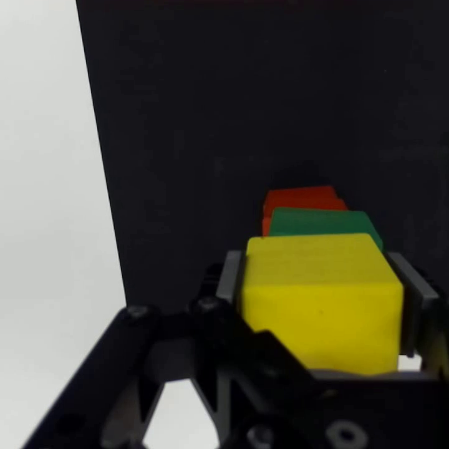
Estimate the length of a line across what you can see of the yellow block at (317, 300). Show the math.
True size ≈ 4.9 cm
Opposite edges: (242, 295), (401, 306)
Apparent size = sqrt((401 - 242)^2 + (306 - 295)^2) = 159 px
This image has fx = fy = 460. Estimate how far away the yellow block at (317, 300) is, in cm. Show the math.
Depth = focal length * true size / apparent size = 460 * 4.9 / 159 = 14.2 cm
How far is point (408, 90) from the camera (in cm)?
32.4
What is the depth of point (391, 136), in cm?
33.5
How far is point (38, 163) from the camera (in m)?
0.388
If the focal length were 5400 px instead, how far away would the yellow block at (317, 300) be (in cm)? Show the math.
Depth = focal length * true size / apparent size = 5400 * 4.9 / 159 = 166.4 cm
